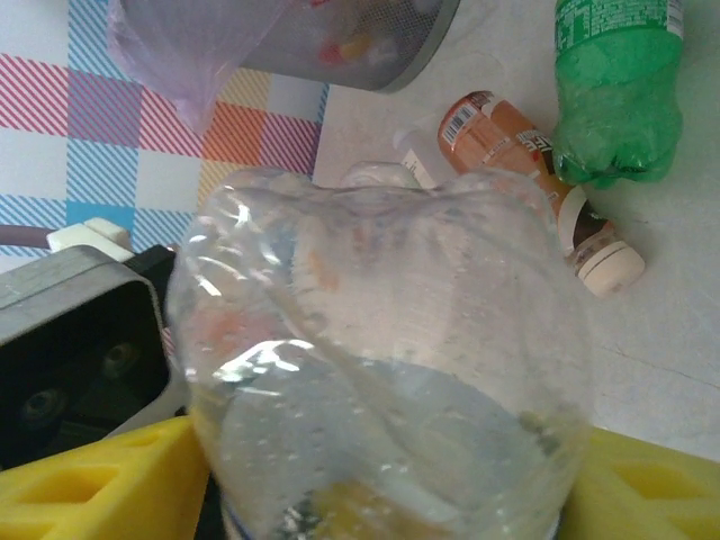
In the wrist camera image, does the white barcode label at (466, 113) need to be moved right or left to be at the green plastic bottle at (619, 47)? right
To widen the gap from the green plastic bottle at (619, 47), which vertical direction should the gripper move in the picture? down
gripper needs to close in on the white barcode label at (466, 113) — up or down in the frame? up
